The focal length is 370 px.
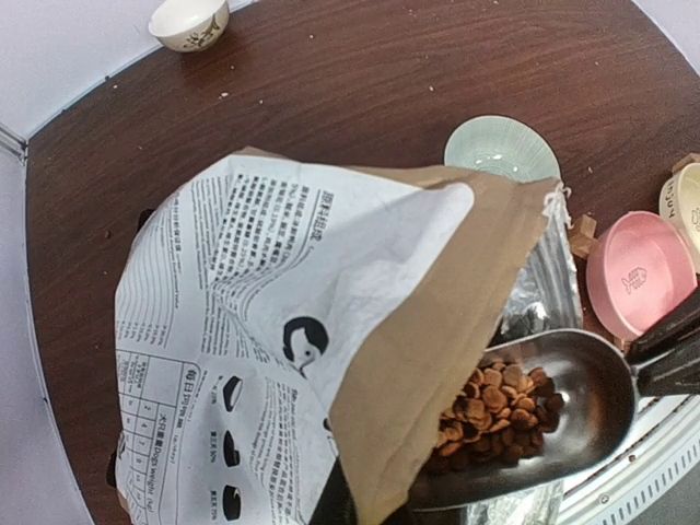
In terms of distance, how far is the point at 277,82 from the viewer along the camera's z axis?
1.316ft

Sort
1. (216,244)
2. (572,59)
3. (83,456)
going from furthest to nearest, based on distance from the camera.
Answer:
(572,59), (83,456), (216,244)

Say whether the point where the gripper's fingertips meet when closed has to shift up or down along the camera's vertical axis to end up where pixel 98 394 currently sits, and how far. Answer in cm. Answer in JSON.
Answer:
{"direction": "down", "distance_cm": 8.3}

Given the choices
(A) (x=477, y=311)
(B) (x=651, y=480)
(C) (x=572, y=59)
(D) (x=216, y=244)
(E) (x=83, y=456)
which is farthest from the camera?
(C) (x=572, y=59)

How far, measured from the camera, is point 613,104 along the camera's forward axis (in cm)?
37.4

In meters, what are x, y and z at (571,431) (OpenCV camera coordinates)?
(0.089, 0.066, 0.128)

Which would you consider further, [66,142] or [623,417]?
[66,142]

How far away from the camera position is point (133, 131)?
0.40 metres

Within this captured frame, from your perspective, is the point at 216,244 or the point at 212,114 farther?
the point at 212,114

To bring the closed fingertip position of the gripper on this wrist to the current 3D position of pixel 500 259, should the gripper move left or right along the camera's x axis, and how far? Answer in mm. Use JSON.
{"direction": "right", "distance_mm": 41}

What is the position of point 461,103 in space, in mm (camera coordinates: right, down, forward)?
(116, -194, 380)

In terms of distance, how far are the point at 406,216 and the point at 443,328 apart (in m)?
0.05

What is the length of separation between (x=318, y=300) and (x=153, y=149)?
40.0 cm

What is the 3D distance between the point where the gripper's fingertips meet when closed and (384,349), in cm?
3.3

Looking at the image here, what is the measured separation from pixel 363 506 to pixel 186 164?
41.4 centimetres

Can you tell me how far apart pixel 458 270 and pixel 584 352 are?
72 millimetres

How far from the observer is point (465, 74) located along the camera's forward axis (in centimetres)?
38.9

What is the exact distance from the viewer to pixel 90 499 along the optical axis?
302 mm

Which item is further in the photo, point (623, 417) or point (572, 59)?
point (572, 59)

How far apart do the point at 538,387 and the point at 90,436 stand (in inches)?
17.70

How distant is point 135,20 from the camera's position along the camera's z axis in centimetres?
39.5

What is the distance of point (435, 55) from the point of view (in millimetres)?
398

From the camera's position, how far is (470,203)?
121 millimetres

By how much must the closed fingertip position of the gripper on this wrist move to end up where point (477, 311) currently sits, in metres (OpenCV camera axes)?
(0.030, -0.043, 0.001)

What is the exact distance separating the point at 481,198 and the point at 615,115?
1.384 feet

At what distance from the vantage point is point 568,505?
10.93 inches

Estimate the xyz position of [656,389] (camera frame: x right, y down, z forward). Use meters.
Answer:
(0.111, 0.043, 0.102)
